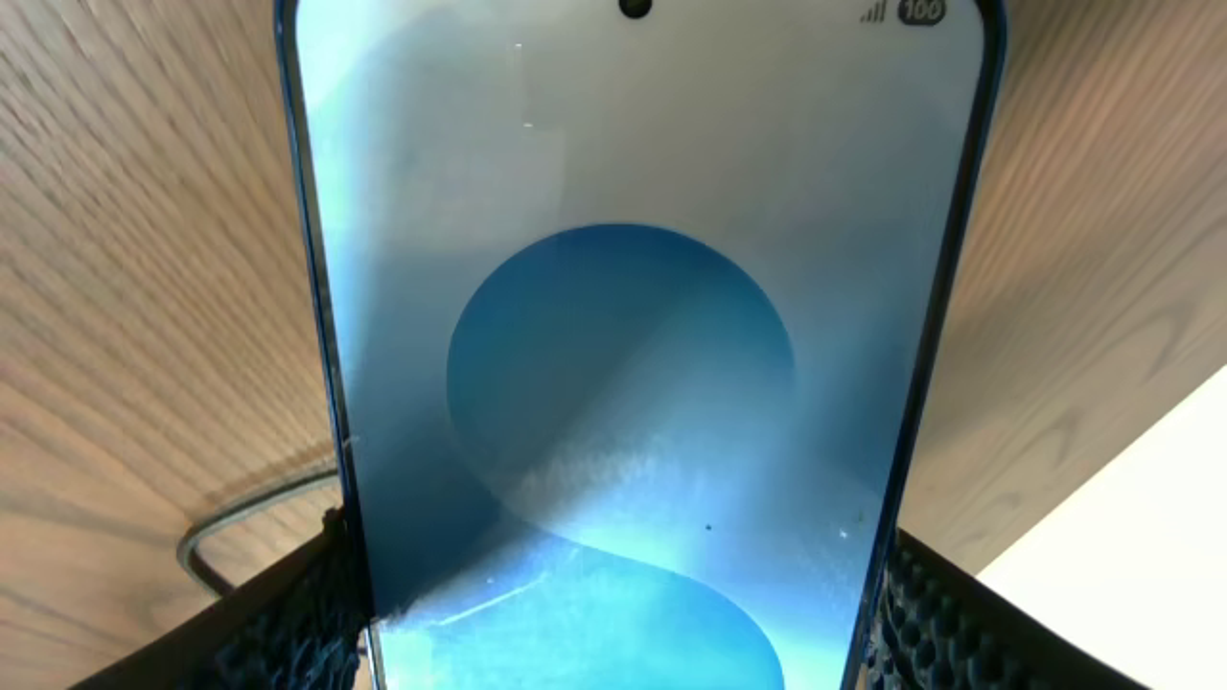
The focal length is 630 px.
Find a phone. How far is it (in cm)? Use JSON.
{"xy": [637, 188], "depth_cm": 7.0}
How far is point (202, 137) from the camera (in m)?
0.118
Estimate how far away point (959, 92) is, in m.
0.065
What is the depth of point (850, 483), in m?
0.082
